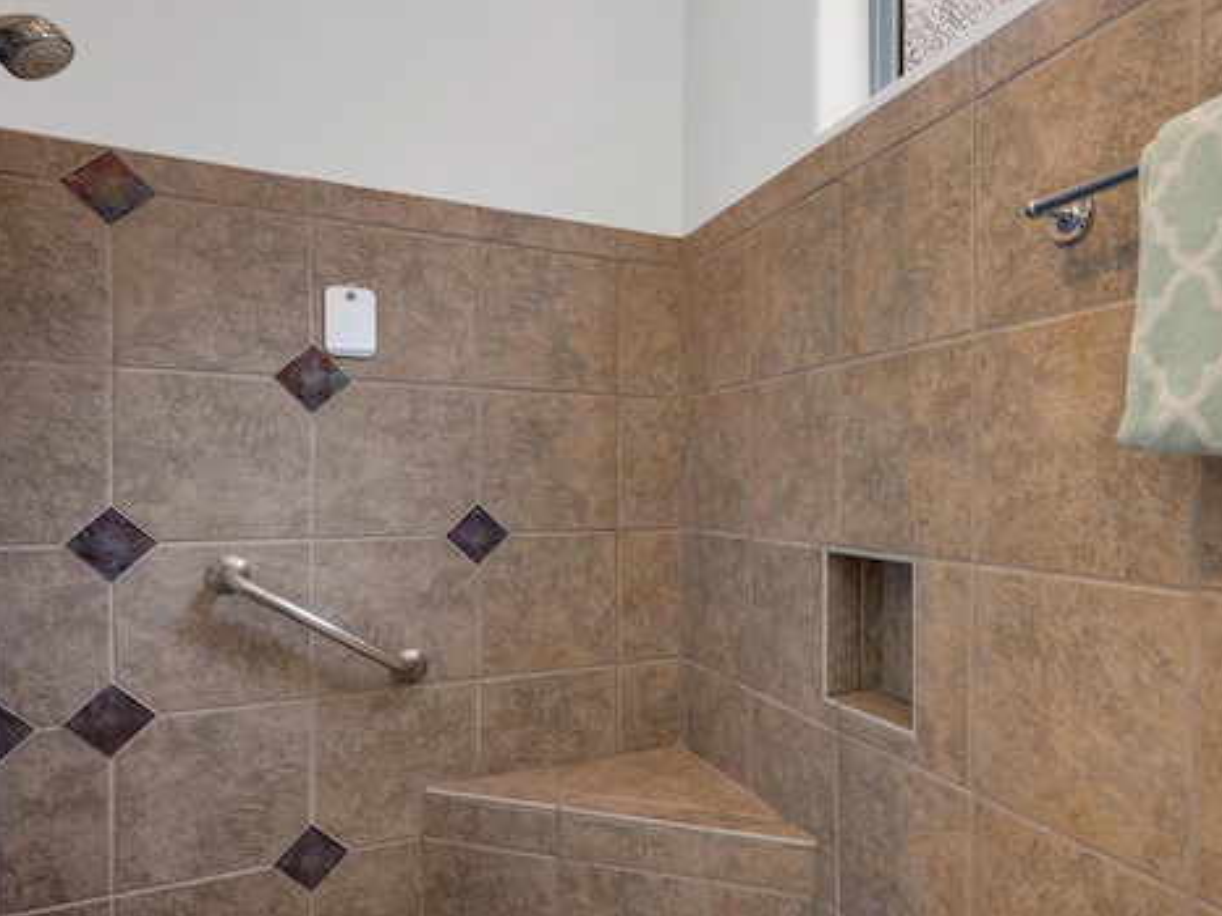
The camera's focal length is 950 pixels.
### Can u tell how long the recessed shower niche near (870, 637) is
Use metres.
0.28 metres

